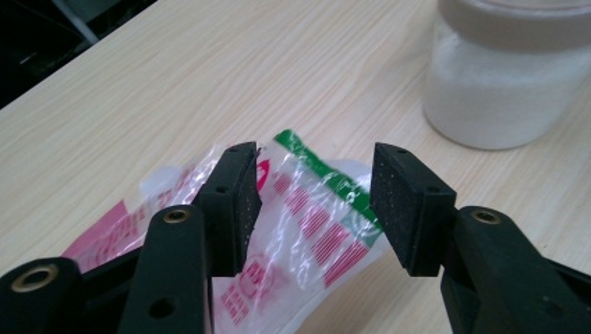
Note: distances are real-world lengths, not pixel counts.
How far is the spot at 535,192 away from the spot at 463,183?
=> 3.7 centimeters
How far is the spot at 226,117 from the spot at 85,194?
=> 13.4 centimeters
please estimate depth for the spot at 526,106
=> 15.4 centimeters
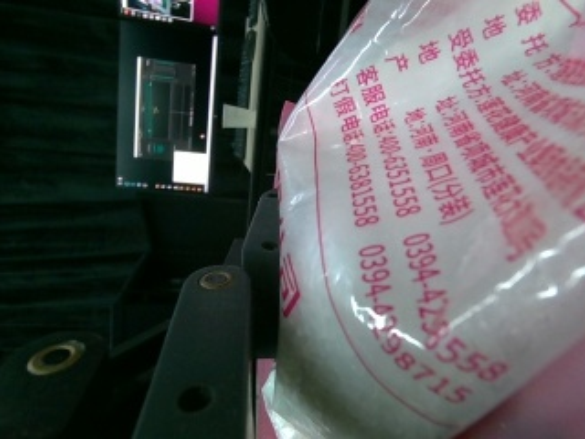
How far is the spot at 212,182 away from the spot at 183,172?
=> 14.0 centimeters
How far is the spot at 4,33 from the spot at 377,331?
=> 271.3 centimeters
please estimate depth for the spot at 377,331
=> 6.9 centimeters
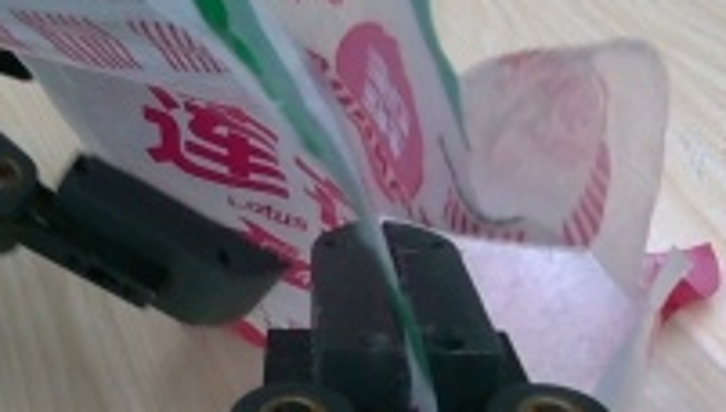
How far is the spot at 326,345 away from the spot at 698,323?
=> 16.7 centimeters
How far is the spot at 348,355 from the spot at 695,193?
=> 19.3 centimeters
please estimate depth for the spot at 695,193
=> 24.3 centimeters
